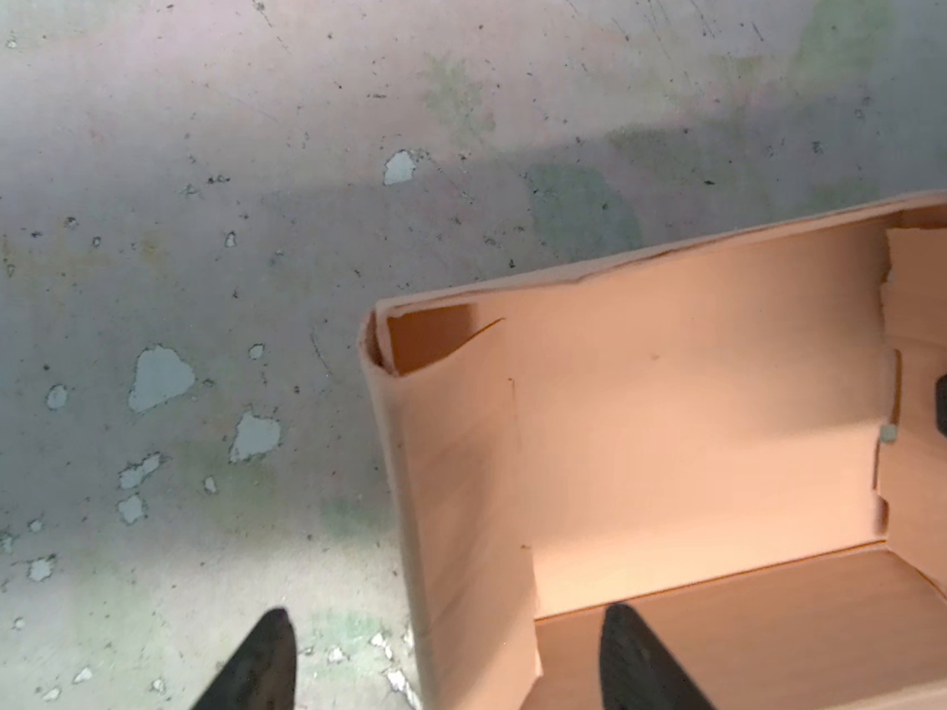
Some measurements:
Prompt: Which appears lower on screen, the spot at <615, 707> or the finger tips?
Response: The spot at <615, 707> is lower in the picture.

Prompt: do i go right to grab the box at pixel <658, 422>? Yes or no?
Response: Yes

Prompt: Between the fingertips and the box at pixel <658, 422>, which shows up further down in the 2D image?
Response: The fingertips are further down in the 2D image.

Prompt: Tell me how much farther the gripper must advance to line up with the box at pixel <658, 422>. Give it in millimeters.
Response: 74 millimeters in the pointing direction.

